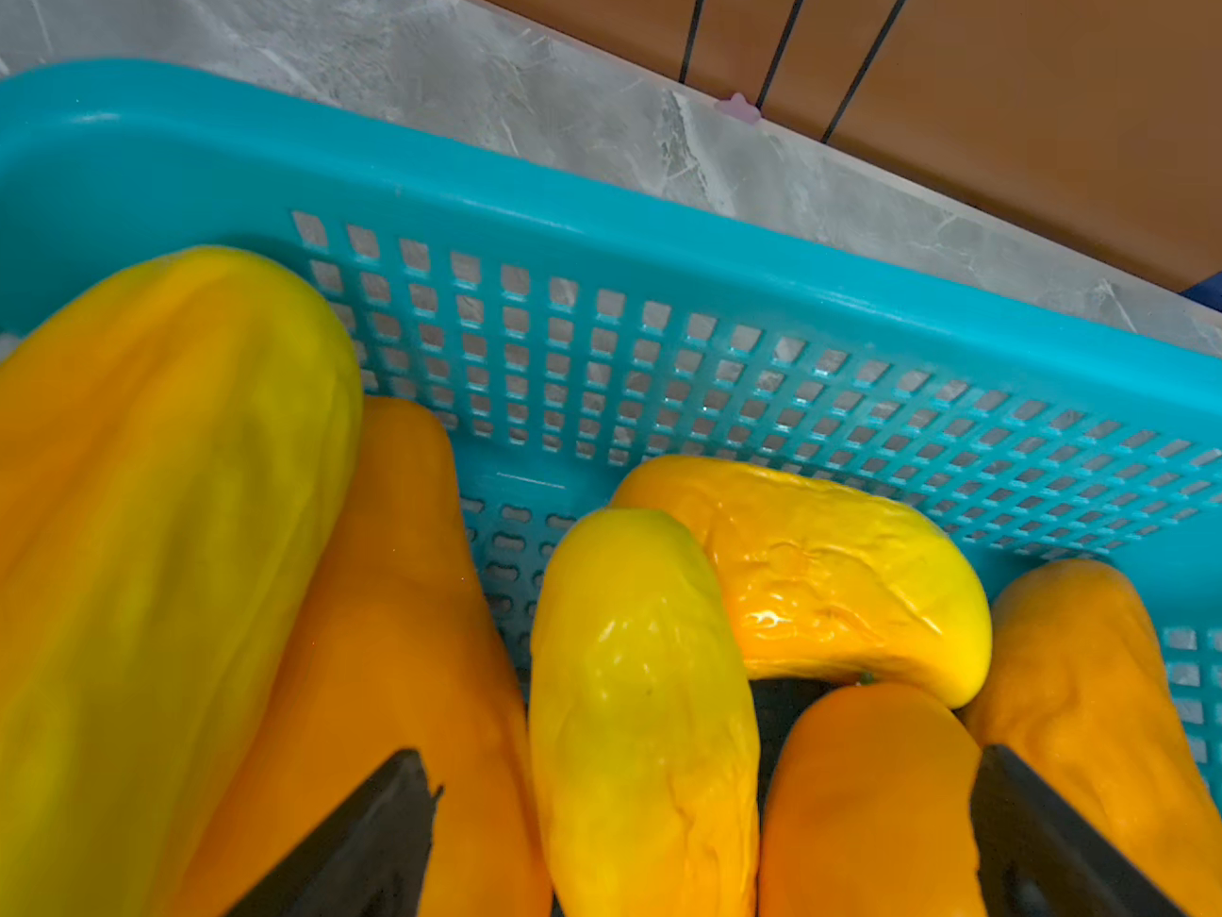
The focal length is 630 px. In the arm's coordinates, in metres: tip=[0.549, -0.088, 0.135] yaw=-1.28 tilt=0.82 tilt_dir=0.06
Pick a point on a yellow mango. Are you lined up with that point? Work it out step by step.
Yellow mango: at (640, 686)
Spot straight below the gripper: (671, 753)
Offset right in the picture ~ -0.007 m
Offset up in the picture ~ 0.011 m
Picture right, in the arm's axes = (cos(yaw), sin(yaw)) = (cos(-1.28), sin(-1.28)) = (0.287, -0.958)
Picture up, in the arm's axes = (-sin(yaw), cos(yaw)) = (0.958, 0.287)
Move = offset right * picture right + offset up * picture up = -0.007 * (0.287, -0.958) + 0.011 * (0.958, 0.287) = (0.009, 0.010) m
Target = tip + move = (0.549, -0.088) + (0.009, 0.010) = (0.558, -0.078) m
Distance to move = sqrt(0.009**2 + 0.010**2) = 0.013 m
Lined up (within 0.02 m)? 0.013 < 0.02, so yes
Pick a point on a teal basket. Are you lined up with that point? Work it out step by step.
Teal basket: at (608, 328)
Spot straight below the gripper: (671, 753)
Offset right in the picture ~ -0.016 m
Offset up in the picture ~ 0.084 m
Picture right, in the arm's axes = (cos(yaw), sin(yaw)) = (cos(-1.28), sin(-1.28)) = (0.287, -0.958)
Picture up, in the arm's axes = (-sin(yaw), cos(yaw)) = (0.958, 0.287)
Move = offset right * picture right + offset up * picture up = -0.016 * (0.287, -0.958) + 0.084 * (0.958, 0.287) = (0.076, 0.039) m
Target = tip + move = (0.549, -0.088) + (0.076, 0.039) = (0.625, -0.049) m
Distance to move = sqrt(0.076**2 + 0.039**2) = 0.085 m
Lined up (within 0.02 m)? 0.085 >= 0.02, so no
